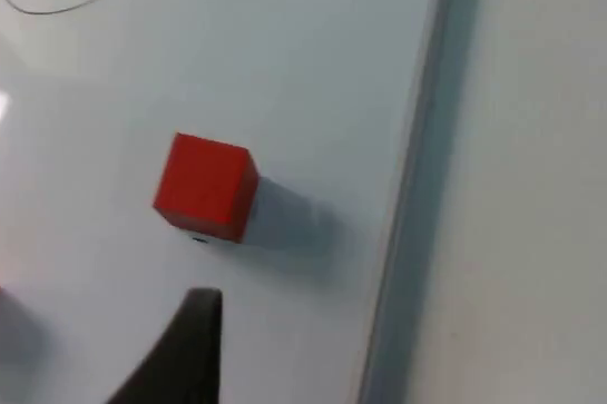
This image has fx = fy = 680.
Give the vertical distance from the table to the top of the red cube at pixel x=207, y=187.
Around 6.1 cm.
